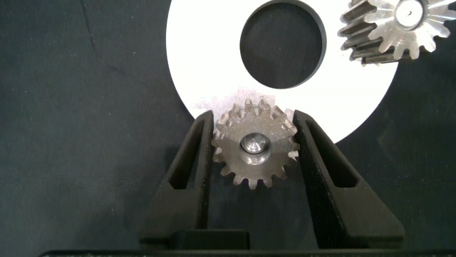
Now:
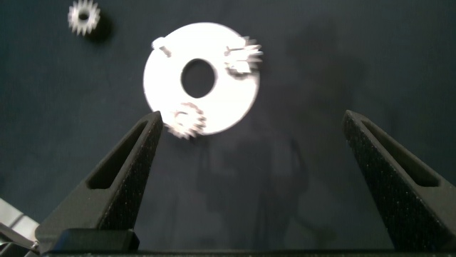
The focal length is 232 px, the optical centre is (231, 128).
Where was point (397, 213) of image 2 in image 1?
on the gripper
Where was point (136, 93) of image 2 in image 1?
[144, 53]
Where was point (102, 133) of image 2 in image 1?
[72, 124]
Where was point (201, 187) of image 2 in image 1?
[250, 239]
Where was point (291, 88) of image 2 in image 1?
out of view
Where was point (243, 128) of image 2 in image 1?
[345, 156]
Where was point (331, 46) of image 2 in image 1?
out of view
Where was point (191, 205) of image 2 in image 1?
out of view
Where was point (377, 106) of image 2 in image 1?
out of view
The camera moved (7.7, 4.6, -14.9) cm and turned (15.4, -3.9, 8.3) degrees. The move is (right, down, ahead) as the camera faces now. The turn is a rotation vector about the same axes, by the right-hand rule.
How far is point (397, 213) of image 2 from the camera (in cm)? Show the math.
Same point in image 1: it moves with the camera, so can't triangulate
Depth ≈ 8.2 cm
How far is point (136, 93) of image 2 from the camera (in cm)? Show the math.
Same point in image 1: (144, 53)
Lens distortion: small
With the camera's turn undone = (144, 53) rotated by (-15.4, 3.9, -8.3) degrees = (160, 130)
Disparity in y = 130 - 93 = 37 px
Pixels from centre = 130 - 128 = 2 px
Depth = (focal length * move down - pixels from centre * move ahead) / disparity = (232 * 4.6 - 2 * (-14.9)) / 37 = (1067.2 - (-29.8)) / 37 = 1097 / 37 = 29.6 cm
